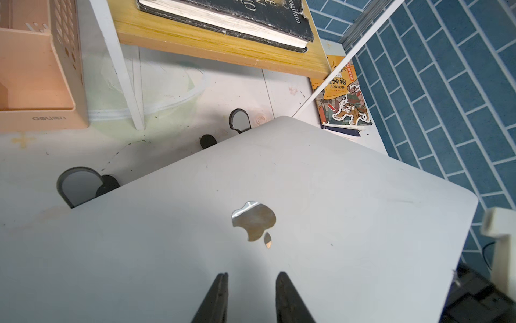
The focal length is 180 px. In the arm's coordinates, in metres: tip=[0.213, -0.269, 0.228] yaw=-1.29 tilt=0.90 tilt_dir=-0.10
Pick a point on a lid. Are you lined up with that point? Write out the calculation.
Lid: pixel (334, 209)
Spot straight below the gripper: (194, 253)
Error right in the picture ≈ 0.088 m
Error up in the picture ≈ 0.039 m
Picture right, in the arm's axes = (cos(yaw), sin(yaw)) = (cos(-1.29), sin(-1.29)) = (0.277, -0.961)
Picture up, in the arm's axes = (-sin(yaw), cos(yaw)) = (0.961, 0.277)
Move = error right × picture right + error up × picture up = 0.088 × (0.277, -0.961) + 0.039 × (0.961, 0.277) = (0.062, -0.074) m
Target = tip + move = (0.213, -0.269) + (0.062, -0.074) = (0.275, -0.343) m
Length of the move = √(0.062² + (-0.074)²) = 0.097 m
Lined up (within 0.02 m)? 0.097 ≥ 0.02, so no
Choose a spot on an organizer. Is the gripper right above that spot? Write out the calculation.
Organizer: pixel (47, 118)
Spot straight below the gripper: (194, 253)
Error right in the picture ≈ -0.201 m
Error up in the picture ≈ 0.156 m
Picture right, in the arm's axes = (cos(yaw), sin(yaw)) = (cos(-1.29), sin(-1.29)) = (0.277, -0.961)
Picture up, in the arm's axes = (-sin(yaw), cos(yaw)) = (0.961, 0.277)
Move = error right × picture right + error up × picture up = -0.201 × (0.277, -0.961) + 0.156 × (0.961, 0.277) = (0.094, 0.236) m
Target = tip + move = (0.213, -0.269) + (0.094, 0.236) = (0.307, -0.033) m
Length of the move = √(0.094² + 0.236²) = 0.254 m
Lined up (within 0.02 m)? 0.254 ≥ 0.02, so no
